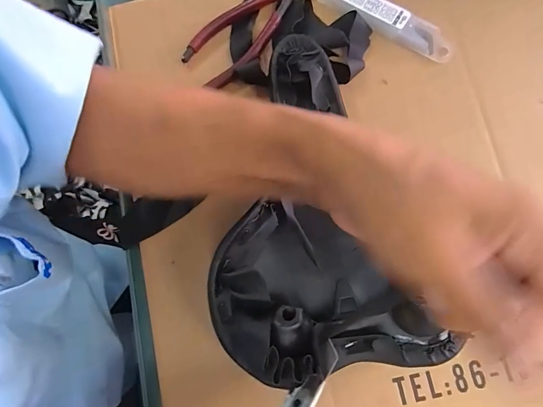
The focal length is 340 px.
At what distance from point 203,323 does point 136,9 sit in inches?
11.57

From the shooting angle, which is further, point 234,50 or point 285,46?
point 234,50

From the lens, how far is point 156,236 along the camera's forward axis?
0.270m

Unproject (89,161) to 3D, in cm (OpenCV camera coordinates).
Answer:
(-11.6, -2.6, 21.9)

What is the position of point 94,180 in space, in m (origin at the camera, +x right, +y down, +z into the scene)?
(-0.119, -0.015, 0.231)

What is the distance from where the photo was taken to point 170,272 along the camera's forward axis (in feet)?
0.881

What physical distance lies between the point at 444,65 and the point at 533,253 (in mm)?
229

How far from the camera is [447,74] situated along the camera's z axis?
0.291m

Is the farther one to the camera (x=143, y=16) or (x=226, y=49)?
(x=143, y=16)

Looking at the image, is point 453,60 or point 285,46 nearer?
point 285,46

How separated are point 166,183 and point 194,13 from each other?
0.703 feet

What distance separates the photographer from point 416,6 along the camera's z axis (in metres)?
0.315

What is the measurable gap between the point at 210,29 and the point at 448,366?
334 mm

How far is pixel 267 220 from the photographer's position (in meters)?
0.219

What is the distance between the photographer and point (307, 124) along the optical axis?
0.156 m

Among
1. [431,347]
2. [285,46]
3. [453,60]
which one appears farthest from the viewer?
[453,60]

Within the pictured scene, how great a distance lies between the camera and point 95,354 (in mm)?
299

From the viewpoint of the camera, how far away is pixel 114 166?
8.58 inches

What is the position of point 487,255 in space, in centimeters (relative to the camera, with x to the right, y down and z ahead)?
(8.1, 2.0, 12.4)

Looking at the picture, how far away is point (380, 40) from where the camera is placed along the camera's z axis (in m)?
0.295

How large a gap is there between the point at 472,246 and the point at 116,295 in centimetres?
37.5

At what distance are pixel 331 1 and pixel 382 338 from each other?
27.8 centimetres

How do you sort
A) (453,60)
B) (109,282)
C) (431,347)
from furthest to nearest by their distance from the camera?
(109,282) → (453,60) → (431,347)
